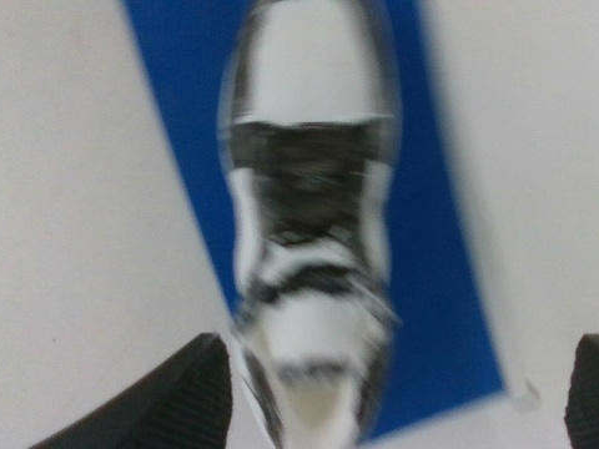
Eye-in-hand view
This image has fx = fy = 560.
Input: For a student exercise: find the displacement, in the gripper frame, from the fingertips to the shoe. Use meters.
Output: left by 0.026, up by 0.048, forward by 0.077
